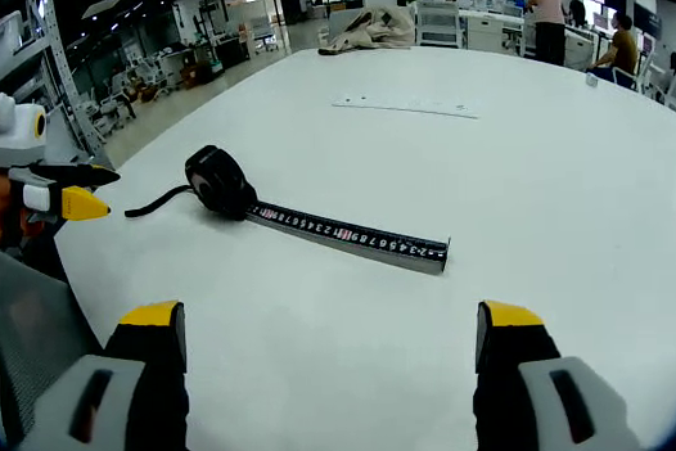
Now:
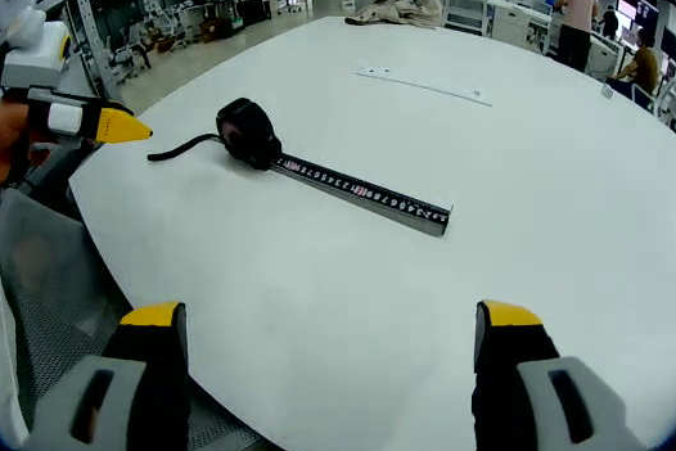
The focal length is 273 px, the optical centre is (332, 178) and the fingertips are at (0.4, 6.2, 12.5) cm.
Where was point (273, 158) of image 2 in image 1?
[248, 207]
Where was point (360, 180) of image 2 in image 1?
[343, 223]
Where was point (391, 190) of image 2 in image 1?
[378, 230]
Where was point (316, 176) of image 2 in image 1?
[295, 223]
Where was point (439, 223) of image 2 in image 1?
[437, 260]
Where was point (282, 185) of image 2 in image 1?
[260, 236]
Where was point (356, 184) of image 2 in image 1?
[339, 227]
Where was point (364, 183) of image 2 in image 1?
[347, 225]
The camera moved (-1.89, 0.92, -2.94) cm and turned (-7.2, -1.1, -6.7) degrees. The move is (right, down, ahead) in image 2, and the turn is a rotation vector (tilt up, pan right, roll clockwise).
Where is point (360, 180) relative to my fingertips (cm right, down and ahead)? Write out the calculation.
In image 1: (343, 223)
Lens distortion: small
Without the rotation = (343, 223) rotated by (7.2, 1.1, 6.7) degrees = (345, 190)
Disparity in x = 345 - 360 = -15 px
Pixels from centre = 345 - 332 = 13 px
Depth = (focal length × move right - pixels from centre × move ahead) / disparity = (273 × (-1.89) - 13 × (-2.94)) / (-15) = (-515.97 - (-38.22)) / (-15) = -477.75 / (-15) = 31.9 cm
Right of the camera = (x - centre x) × depth / focal length = (360 - 332) × 31.9 / 273 = 3.3 cm
Down from the camera = (y - centre y) × depth / focal length = (180 - 178) × 31.9 / 273 = 0.2 cm
Offset = (right, down, depth) - fingertips = (3.3, 0.2, 31.9) - (0.4, 6.2, 12.5) = (2.9, -6.0, 19.4) cm
Would the fingertips close on that exact spot? no
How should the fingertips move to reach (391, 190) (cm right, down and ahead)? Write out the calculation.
In image 1: (378, 230)
Lens distortion: small
Without the rotation = (378, 230) rotated by (7.2, 1.1, 6.7) degrees = (378, 200)
Disparity in x = 378 - 391 = -13 px
Pixels from centre = 378 - 332 = 46 px
Depth = (focal length × move right - pixels from centre × move ahead) / disparity = (273 × (-1.89) - 46 × (-2.94)) / (-13) = (-515.97 - (-135.24)) / (-13) = -380.73 / (-13) = 29.3 cm
Right of the camera = (x - centre x) × depth / focal length = (391 - 332) × 29.3 / 273 = 6.3 cm
Down from the camera = (y - centre y) × depth / focal length = (190 - 178) × 29.3 / 273 = 1.3 cm
Offset = (right, down, depth) - fingertips = (6.3, 1.3, 29.3) - (0.4, 6.2, 12.5) = (5.9, -4.9, 16.8) cm
Would the fingertips close on that exact spot? no
